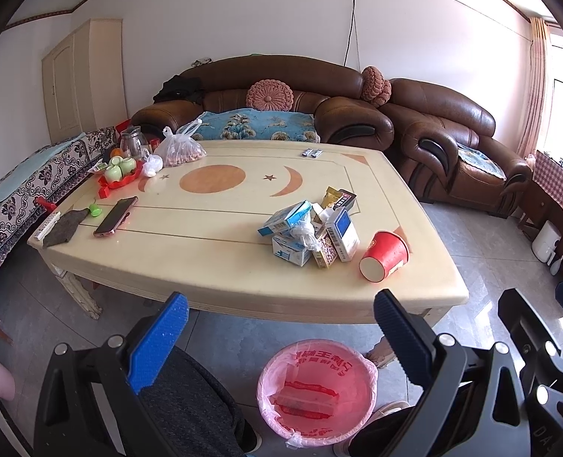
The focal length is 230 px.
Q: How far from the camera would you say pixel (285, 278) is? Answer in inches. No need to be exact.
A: 15 inches
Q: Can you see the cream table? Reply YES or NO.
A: YES
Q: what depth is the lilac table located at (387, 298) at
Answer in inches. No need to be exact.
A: I don't see the lilac table anywhere in the frame.
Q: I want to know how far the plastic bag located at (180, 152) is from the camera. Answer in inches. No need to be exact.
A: 30 inches
